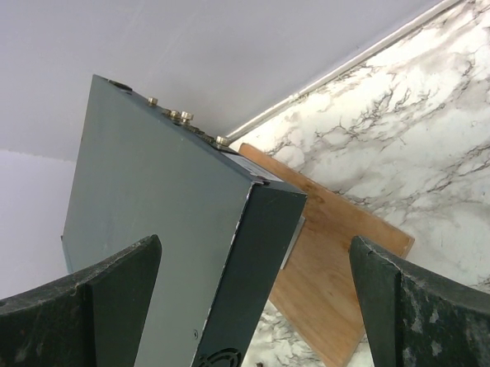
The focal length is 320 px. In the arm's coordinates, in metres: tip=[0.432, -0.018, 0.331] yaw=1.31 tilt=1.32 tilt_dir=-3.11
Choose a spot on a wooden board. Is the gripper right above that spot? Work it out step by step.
Wooden board: at (314, 292)
Going straight down, the gripper lands at: (483, 276)
Gap right in the picture ≈ -0.230 m
Gap up in the picture ≈ -0.006 m
Picture right, in the arm's axes = (cos(yaw), sin(yaw)) = (cos(1.31), sin(1.31)) = (0.258, 0.966)
Picture up, in the arm's axes = (-sin(yaw), cos(yaw)) = (-0.966, 0.258)
Move = gap right × picture right + gap up × picture up = -0.230 × (0.258, 0.966) + (-0.006) × (-0.966, 0.258) = (-0.054, -0.224) m
New position = tip + move = (0.432, -0.018) + (-0.054, -0.224) = (0.378, -0.242) m
Distance to move = √((-0.054)² + (-0.224)²) = 0.230 m
Lined up (within 0.02 m)? 0.230 ≥ 0.02, so no
